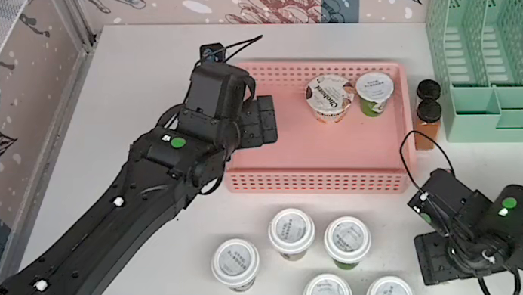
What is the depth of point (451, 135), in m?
1.04
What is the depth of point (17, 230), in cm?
99.8
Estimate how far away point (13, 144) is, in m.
1.01
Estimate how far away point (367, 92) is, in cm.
104.2
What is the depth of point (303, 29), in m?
1.27
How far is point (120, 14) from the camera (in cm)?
123.8
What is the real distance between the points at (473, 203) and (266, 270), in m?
0.40
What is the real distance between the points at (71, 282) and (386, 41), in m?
0.90
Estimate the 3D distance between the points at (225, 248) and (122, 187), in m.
0.35
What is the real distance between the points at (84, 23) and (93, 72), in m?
0.13
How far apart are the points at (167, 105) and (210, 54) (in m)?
0.41
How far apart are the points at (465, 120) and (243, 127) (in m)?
0.45
